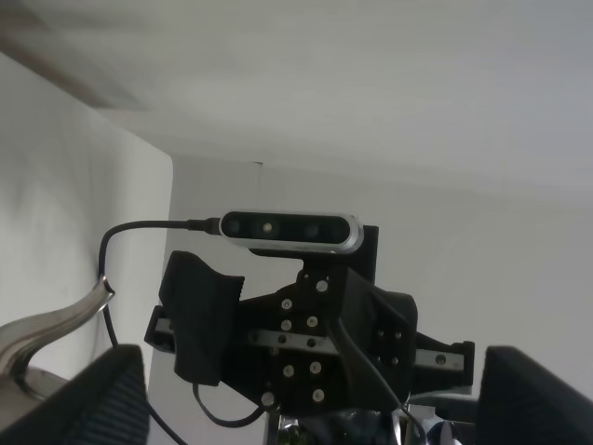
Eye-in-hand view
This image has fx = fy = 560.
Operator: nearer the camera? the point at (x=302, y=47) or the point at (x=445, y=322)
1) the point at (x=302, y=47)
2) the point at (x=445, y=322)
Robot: 1
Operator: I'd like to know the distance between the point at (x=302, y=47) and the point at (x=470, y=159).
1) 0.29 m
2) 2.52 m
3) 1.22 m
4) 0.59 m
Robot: 1
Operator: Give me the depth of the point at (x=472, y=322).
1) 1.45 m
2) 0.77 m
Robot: 2
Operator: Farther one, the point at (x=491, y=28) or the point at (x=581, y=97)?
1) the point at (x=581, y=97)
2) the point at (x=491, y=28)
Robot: 1
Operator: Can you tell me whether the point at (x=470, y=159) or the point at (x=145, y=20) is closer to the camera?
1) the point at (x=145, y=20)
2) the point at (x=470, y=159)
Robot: 1
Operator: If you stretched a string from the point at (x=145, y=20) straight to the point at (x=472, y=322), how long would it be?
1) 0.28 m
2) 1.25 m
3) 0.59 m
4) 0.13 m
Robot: 3
